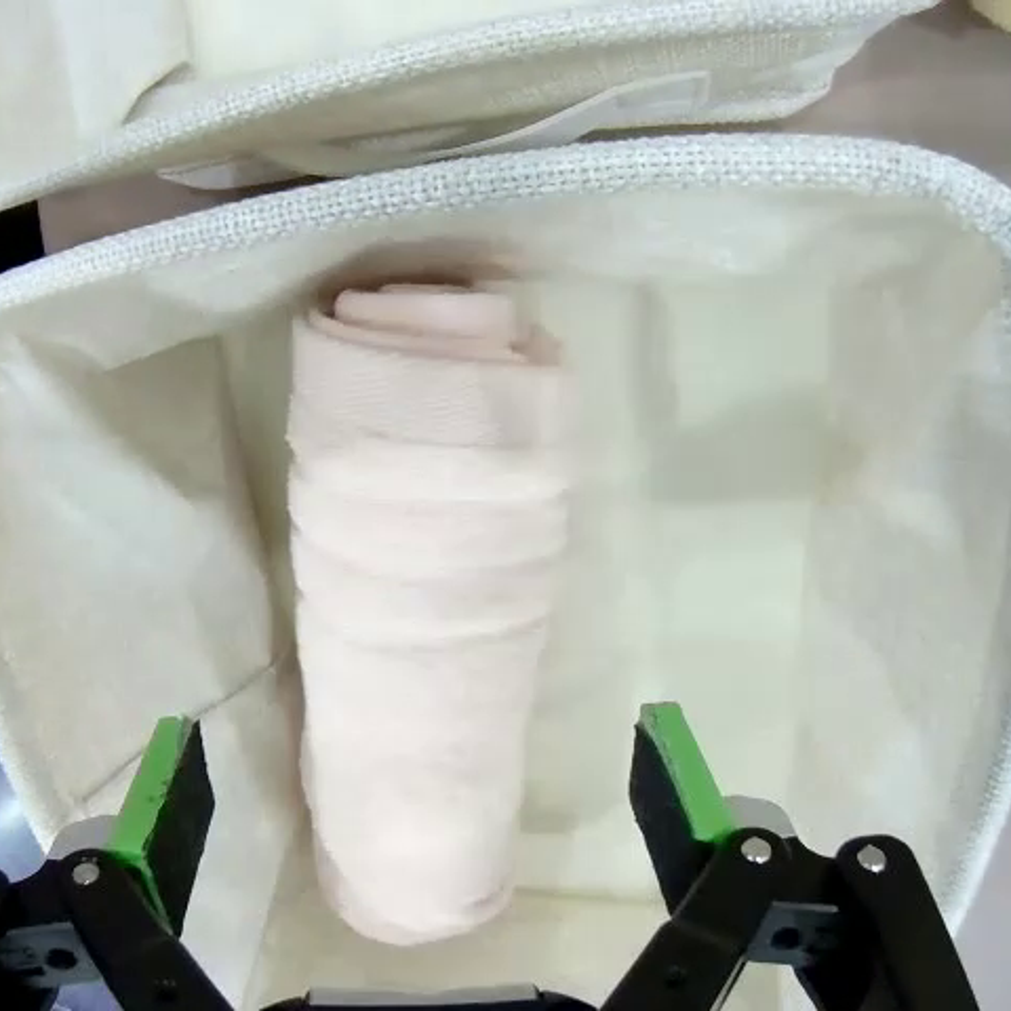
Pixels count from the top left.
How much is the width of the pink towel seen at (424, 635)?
About 7.1 cm across.
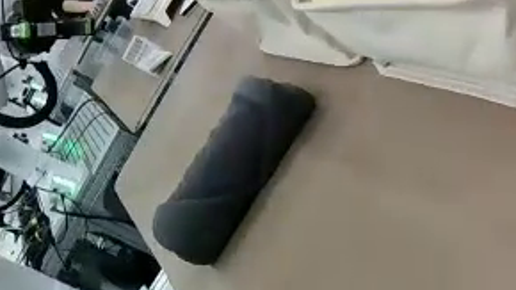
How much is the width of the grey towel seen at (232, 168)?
About 7.7 cm across.
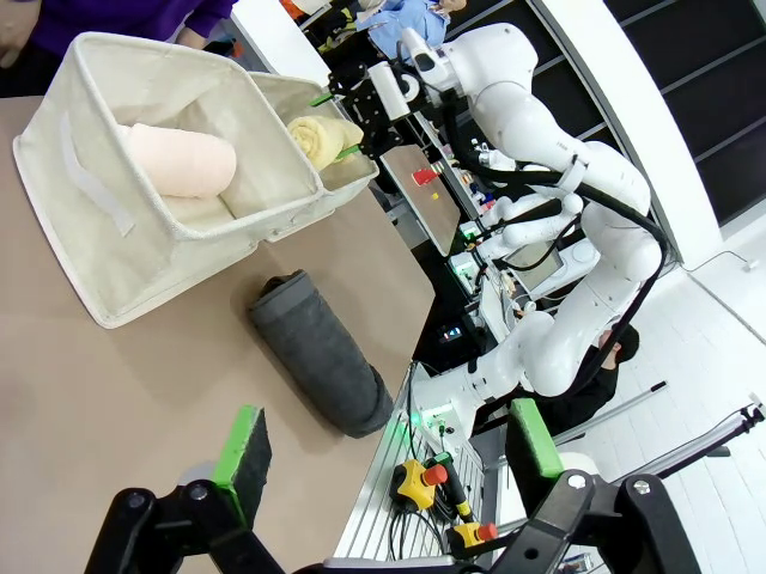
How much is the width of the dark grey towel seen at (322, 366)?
About 8.8 cm across.
